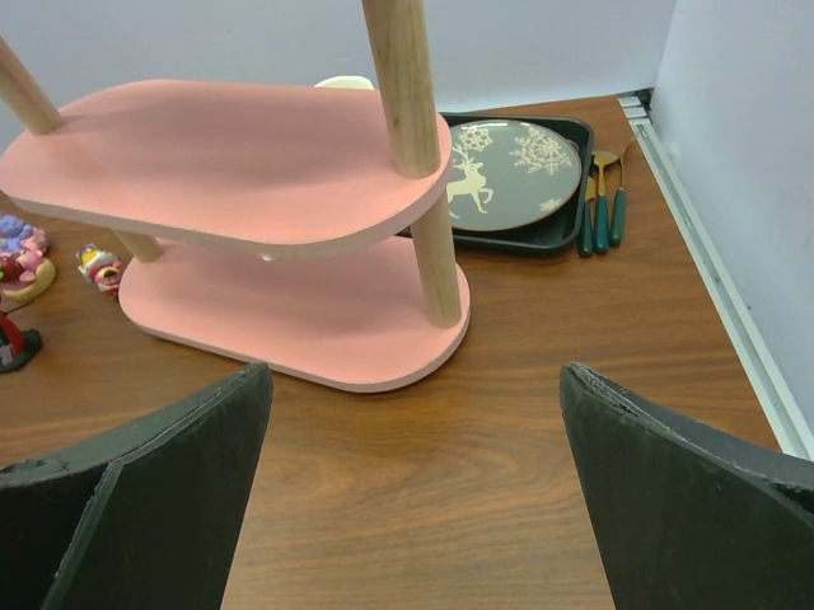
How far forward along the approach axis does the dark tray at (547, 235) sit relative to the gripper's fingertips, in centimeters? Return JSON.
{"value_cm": 32.0}
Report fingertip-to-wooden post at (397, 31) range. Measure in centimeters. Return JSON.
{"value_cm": 18.7}
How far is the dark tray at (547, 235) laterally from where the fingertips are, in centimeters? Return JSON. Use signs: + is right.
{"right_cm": 13.9}
